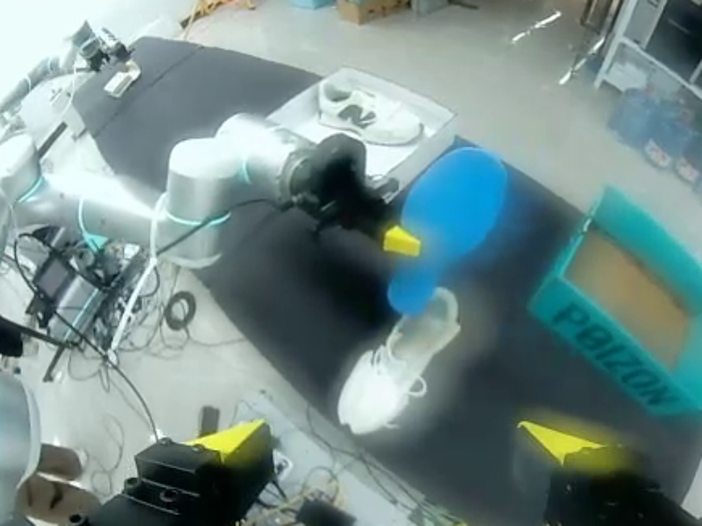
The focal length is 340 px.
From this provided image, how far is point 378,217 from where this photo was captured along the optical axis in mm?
399

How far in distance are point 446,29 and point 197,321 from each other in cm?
302.8

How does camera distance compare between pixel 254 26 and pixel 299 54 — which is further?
pixel 254 26

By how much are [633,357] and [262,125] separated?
28.49 inches

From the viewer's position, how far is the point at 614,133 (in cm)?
177.9

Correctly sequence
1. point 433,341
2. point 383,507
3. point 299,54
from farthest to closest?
point 299,54
point 383,507
point 433,341

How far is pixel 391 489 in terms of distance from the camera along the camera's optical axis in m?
1.042

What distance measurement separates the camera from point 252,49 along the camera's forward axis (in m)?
2.758

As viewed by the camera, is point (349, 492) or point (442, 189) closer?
point (442, 189)

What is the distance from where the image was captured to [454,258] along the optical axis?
0.353m

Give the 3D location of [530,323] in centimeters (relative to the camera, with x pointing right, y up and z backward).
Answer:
(34.7, -11.3, -58.9)

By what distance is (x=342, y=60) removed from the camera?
2.393 metres

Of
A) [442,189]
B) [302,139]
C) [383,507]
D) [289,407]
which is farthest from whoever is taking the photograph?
[289,407]

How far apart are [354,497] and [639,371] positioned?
1039 mm

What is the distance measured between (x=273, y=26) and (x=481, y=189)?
3764 millimetres

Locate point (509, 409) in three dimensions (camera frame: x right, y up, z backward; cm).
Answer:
(28.3, -26.2, -52.8)

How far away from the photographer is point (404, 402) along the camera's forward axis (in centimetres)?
53.2

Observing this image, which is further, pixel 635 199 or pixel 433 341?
pixel 635 199

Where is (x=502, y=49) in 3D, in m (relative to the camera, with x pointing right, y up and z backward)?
(1.203, 1.900, -2.305)

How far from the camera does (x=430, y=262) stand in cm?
37.0

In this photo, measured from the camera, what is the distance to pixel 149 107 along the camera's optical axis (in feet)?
3.822

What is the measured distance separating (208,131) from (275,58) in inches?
83.55

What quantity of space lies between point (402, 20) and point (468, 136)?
1769mm
